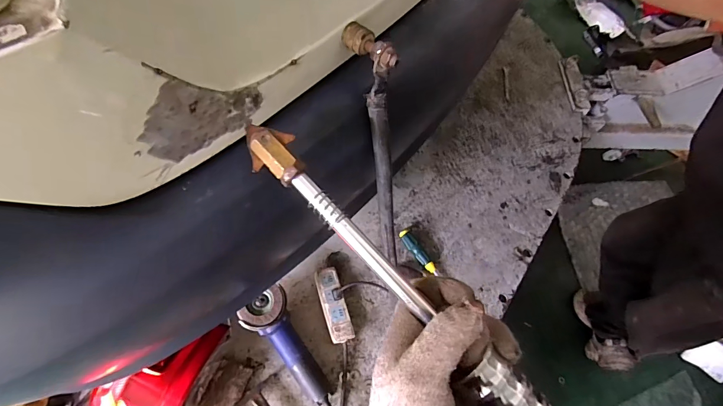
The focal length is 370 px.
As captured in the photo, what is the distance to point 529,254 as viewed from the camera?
0.966m

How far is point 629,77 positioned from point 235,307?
1.429m

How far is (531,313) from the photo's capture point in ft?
4.674

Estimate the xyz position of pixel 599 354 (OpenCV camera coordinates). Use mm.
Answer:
(776, 494, 1199)

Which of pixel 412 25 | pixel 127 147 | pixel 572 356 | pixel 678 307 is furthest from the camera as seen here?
pixel 572 356

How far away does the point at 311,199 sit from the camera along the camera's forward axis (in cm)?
29.3

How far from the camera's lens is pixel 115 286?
0.306 metres

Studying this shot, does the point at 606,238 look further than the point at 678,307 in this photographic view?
Yes

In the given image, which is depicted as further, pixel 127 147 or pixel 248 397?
pixel 248 397

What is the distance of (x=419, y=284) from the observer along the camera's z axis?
1.006 ft

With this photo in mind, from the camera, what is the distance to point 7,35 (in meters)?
0.168

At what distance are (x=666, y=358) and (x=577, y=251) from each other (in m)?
0.464

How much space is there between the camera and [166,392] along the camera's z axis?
69.5 centimetres

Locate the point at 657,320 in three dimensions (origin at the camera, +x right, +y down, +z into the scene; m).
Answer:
(0.772, 0.307, 0.959)

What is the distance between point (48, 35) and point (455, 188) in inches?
37.96

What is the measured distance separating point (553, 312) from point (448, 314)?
1.411 meters

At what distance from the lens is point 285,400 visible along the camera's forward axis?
794 mm

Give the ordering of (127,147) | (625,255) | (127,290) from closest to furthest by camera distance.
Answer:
(127,147) < (127,290) < (625,255)

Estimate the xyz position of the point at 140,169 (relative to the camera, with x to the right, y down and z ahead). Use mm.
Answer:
(-164, -25, 273)

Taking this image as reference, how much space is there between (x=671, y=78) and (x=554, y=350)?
1.031m

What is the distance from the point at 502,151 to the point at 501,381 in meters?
0.955

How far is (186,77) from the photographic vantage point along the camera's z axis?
0.256m

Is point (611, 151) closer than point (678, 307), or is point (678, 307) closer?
point (678, 307)
